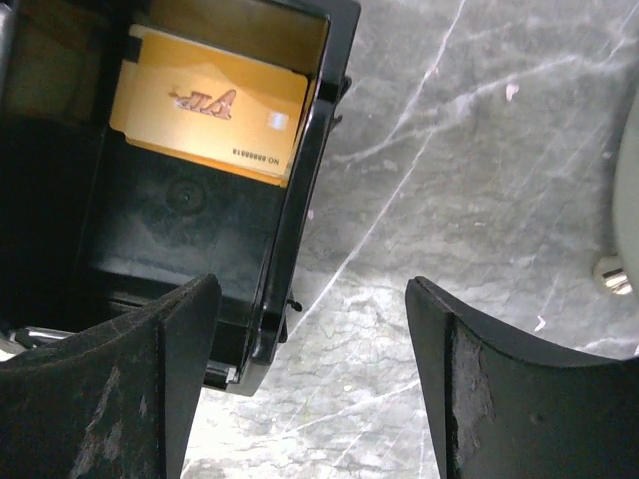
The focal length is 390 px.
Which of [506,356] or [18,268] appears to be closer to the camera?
[506,356]

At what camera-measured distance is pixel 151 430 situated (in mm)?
93

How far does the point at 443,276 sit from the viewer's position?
23.9 centimetres

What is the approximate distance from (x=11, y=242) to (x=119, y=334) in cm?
10.8

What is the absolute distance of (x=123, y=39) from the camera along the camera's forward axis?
196 millimetres

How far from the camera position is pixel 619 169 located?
0.223 m

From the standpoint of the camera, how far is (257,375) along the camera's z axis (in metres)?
0.167

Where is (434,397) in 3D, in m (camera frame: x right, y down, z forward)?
(0.033, 0.046, 0.114)

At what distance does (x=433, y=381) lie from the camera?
11.3 cm

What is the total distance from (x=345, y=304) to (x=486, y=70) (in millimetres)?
162

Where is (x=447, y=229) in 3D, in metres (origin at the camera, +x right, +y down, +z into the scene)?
(0.077, -0.006, 0.236)

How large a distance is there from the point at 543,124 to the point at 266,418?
0.805 ft

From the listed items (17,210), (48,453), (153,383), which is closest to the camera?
(48,453)

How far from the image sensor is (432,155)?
0.755ft

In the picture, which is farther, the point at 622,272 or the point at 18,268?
the point at 622,272

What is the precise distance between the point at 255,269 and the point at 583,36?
0.242 metres

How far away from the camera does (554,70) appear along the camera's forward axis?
23.3 centimetres

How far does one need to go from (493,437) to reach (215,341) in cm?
16.4

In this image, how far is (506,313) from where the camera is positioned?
246 mm

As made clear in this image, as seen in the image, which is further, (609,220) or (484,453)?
(609,220)

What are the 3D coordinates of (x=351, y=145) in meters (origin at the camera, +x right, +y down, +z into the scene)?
(0.018, -0.054, 0.225)

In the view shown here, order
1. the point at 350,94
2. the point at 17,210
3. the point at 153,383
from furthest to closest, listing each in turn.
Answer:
the point at 350,94 → the point at 17,210 → the point at 153,383

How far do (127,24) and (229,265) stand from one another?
0.132 m
